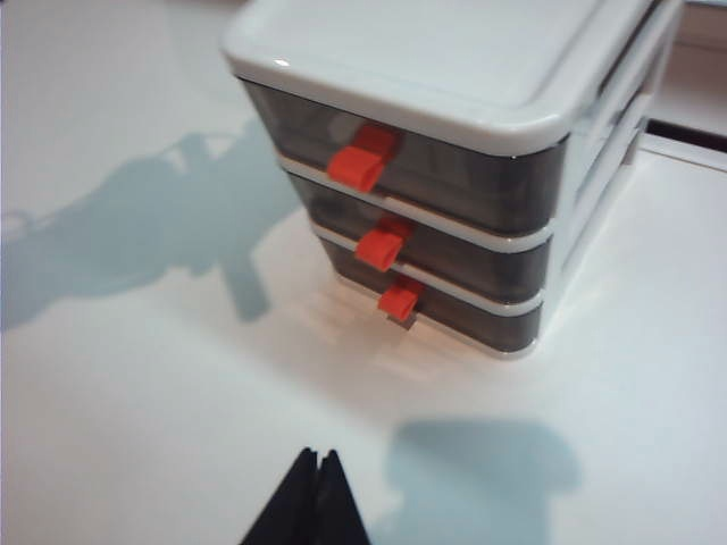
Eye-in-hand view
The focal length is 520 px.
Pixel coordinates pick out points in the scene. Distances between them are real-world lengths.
measured distance the spot at (150, 354) to the spot at (690, 249):
12.5 in
the spot at (677, 82) distance from lens:
13.7 in
closer one (the spot at (294, 202), the spot at (676, 254)):
the spot at (676, 254)
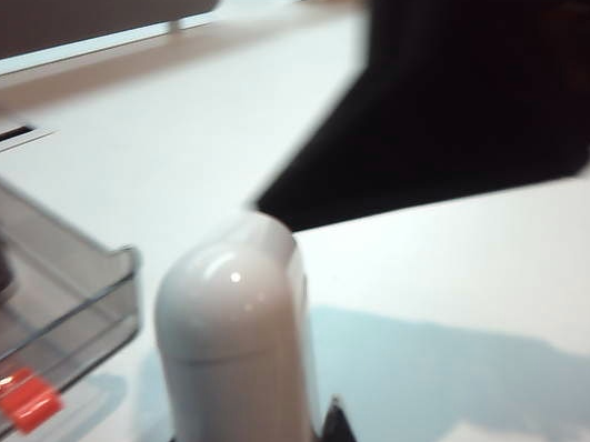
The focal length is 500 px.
measured distance the spot at (50, 136) to the spot at (208, 121):
5.9 in
the spot at (208, 372) distance from lens:
2.7 in
closer one (the spot at (50, 136), the spot at (555, 59)):
the spot at (555, 59)
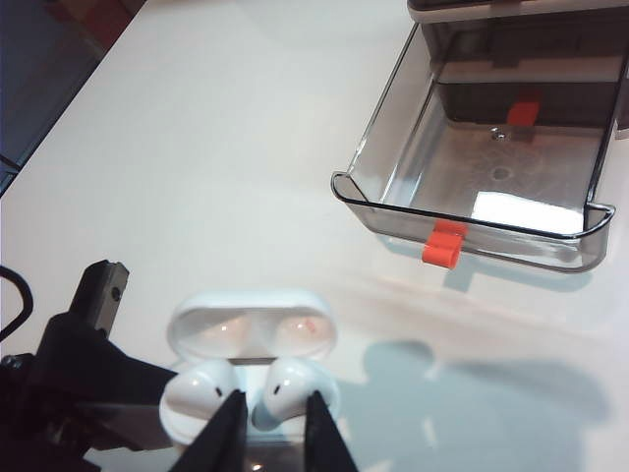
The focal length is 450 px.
measured distance the spot at (457, 81) to the spot at (39, 289):
18.8 in
the spot at (39, 289) distance from lens:
19.6 in
closer one (the spot at (12, 287), the spot at (544, 417)):
the spot at (544, 417)
